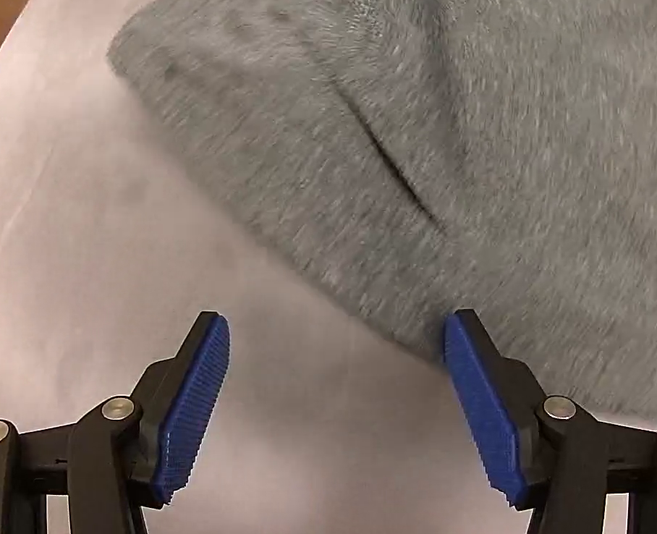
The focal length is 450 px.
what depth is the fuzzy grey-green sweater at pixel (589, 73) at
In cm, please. 14.0
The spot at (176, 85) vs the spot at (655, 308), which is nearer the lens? spot at (655, 308)
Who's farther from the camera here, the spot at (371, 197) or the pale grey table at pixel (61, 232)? pale grey table at pixel (61, 232)
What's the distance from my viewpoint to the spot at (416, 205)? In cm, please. 14.4
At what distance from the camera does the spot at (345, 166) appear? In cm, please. 14.9
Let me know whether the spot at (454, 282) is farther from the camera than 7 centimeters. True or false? true
